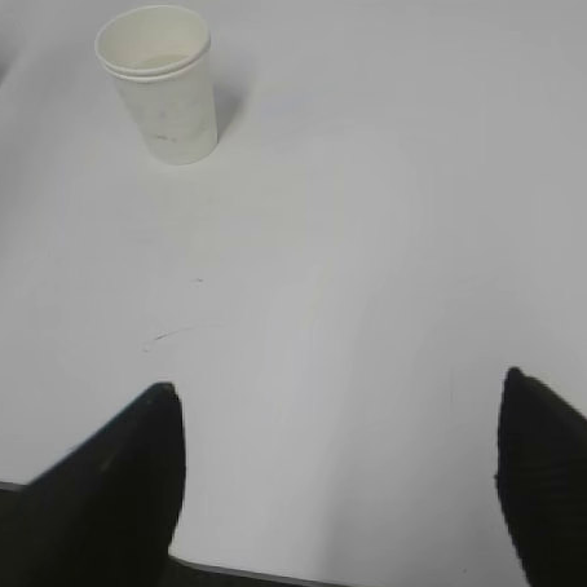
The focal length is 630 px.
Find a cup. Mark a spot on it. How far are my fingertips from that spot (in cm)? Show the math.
Where the fingertips would meet: at (340, 418), depth: about 12.1 cm
Cup: at (153, 47), depth: about 41.6 cm
Forward = object depth - fingertip depth = 41.6 - 12.1 = 29.5 cm
Right of the fingertips: about -12.5 cm
Down from the fingertips: about -18.1 cm
Straight-line distance = sqrt(forward^2 + right^2 + down^2) = sqrt(29.5^2 + (-12.5)^2 + (-18.1)^2) = 36.8 cm
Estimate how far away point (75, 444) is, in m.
0.340
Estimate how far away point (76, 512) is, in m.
0.077
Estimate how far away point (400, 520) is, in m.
0.319
